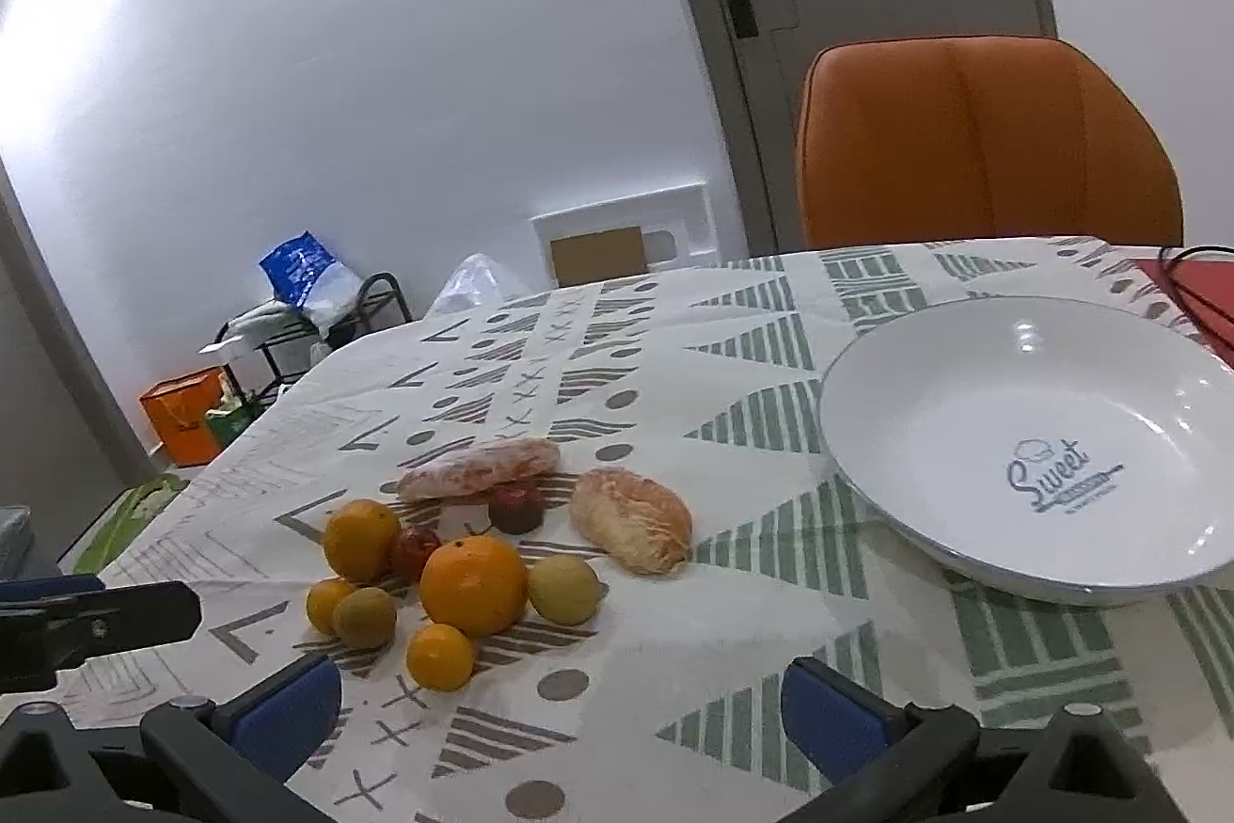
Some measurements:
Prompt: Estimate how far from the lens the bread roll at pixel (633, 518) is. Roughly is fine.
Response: 0.28 m

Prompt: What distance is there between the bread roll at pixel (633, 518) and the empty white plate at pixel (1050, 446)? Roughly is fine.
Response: 0.19 m

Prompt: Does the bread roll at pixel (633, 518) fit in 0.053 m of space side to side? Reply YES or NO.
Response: YES

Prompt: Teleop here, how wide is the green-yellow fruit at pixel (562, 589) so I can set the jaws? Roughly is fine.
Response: 0.03 m

